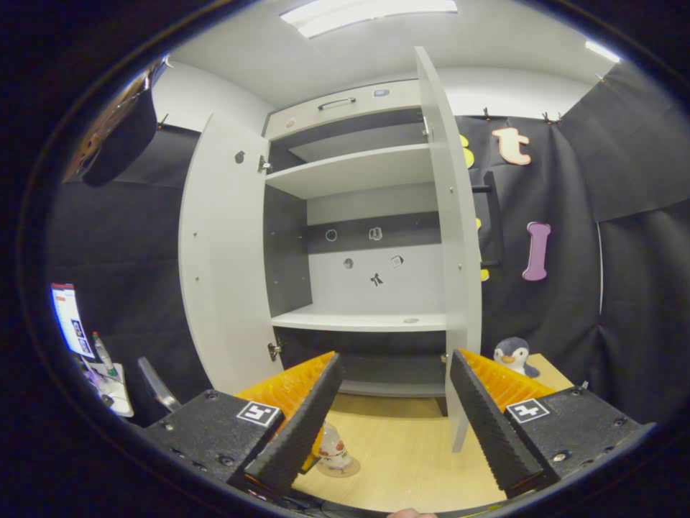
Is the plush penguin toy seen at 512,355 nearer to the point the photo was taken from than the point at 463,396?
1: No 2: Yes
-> 1
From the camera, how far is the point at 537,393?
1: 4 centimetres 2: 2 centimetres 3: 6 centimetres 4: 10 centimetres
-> 3
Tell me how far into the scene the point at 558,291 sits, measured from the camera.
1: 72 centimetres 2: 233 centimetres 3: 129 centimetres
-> 1
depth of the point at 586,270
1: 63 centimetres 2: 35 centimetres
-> 1
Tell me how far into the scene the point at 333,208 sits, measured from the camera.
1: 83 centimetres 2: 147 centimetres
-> 1
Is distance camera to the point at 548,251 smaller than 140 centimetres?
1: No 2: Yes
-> 2
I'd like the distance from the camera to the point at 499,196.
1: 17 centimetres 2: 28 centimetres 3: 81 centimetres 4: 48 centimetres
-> 3
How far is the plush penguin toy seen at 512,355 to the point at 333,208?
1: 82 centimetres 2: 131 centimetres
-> 1
